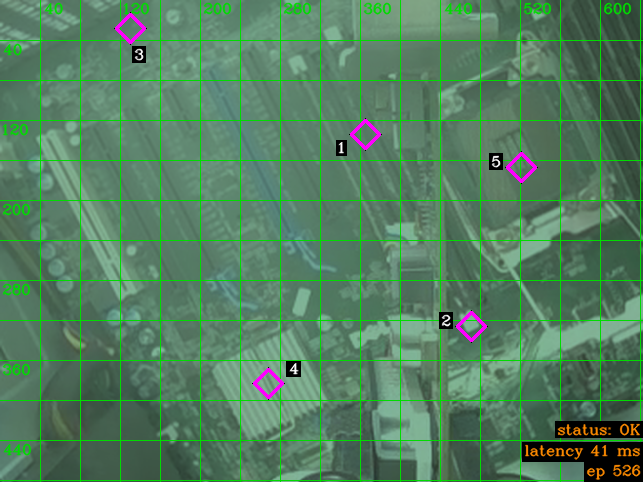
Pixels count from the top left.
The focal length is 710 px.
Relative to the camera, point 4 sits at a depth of 13.9 in.
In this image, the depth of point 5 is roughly 13.4 in.
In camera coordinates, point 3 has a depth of 13.5 in.
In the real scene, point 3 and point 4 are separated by 7.2 in, point to point.
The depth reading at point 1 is 13.4 in.
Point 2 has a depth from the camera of 13.3 in.
